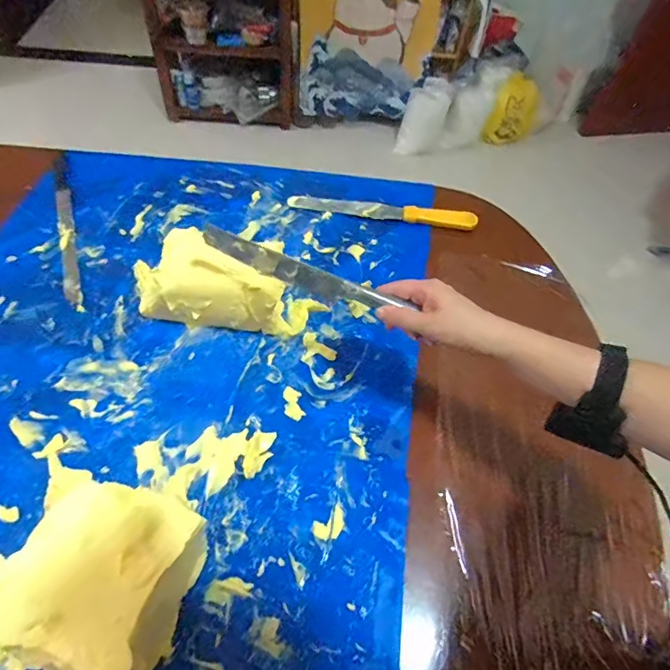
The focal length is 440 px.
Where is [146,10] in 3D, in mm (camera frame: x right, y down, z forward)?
(-755, -1297, 1773)

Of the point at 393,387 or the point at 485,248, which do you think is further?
the point at 485,248

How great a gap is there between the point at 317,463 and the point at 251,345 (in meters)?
0.189

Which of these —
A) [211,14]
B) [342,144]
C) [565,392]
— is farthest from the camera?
[342,144]

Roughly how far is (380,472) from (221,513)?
0.604ft

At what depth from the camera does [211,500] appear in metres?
0.490

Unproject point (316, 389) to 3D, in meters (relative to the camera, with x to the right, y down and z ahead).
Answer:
(-0.025, 0.072, 0.588)

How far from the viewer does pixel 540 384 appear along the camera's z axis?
0.421 metres

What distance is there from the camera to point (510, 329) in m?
0.421

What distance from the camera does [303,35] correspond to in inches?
73.24

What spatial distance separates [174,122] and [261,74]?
1.674 ft

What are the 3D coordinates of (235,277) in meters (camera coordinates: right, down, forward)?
(-0.123, -0.072, 0.549)

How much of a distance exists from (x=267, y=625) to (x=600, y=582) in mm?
363

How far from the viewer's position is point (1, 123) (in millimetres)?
2191

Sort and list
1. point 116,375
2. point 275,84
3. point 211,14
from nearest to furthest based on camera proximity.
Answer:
point 116,375 < point 211,14 < point 275,84

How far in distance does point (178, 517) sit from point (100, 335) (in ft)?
1.019

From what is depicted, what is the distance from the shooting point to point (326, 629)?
43.6cm

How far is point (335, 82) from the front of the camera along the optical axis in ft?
6.613

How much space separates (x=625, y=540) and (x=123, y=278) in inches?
29.23

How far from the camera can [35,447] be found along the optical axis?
0.511 meters

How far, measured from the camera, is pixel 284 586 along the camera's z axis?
457 mm

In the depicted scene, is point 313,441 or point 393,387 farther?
point 393,387

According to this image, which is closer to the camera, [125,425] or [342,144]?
[125,425]
